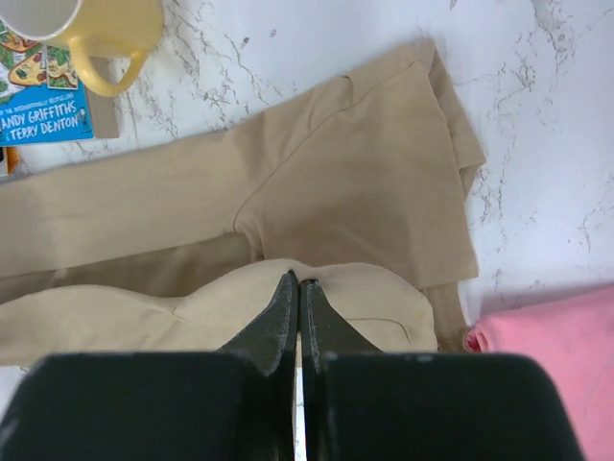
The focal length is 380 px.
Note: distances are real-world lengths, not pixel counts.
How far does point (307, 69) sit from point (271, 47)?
3.6cm

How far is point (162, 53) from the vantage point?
337 mm

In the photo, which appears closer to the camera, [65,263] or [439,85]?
[439,85]

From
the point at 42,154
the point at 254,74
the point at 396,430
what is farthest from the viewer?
the point at 42,154

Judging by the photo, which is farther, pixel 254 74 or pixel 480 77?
pixel 254 74

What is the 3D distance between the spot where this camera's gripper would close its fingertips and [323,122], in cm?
20.1

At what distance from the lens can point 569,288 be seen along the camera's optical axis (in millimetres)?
307

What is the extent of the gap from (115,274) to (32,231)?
0.109m

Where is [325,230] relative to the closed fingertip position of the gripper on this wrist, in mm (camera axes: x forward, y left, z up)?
(184, -20, 21)

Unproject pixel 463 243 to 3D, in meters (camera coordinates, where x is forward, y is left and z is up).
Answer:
(0.315, -0.134, -0.010)

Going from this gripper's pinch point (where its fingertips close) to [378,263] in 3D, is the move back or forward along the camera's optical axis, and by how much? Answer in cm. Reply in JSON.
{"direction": "forward", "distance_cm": 18.4}

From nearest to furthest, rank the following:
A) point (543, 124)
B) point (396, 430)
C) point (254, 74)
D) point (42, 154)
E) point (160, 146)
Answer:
point (396, 430) < point (543, 124) < point (254, 74) < point (160, 146) < point (42, 154)

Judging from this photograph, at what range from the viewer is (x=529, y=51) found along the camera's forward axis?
10.88 inches

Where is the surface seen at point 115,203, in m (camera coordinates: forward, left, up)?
(0.380, 0.193, 0.029)

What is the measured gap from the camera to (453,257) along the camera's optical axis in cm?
31.9

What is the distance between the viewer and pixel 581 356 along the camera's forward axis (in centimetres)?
28.9

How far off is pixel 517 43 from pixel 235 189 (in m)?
0.253

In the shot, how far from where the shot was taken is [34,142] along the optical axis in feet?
1.179

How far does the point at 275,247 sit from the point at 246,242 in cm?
3.1

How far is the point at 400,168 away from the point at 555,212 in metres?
0.127

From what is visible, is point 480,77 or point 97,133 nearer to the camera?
point 480,77

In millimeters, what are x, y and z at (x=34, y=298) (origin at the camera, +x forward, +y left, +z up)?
(386, 282, -69)

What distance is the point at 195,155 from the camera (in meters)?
0.345

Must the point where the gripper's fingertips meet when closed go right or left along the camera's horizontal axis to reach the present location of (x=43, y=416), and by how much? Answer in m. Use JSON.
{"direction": "left", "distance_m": 0.020}

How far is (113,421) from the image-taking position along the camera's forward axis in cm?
3.1

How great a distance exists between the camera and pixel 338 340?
0.277 feet

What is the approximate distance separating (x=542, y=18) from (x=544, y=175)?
0.114 meters
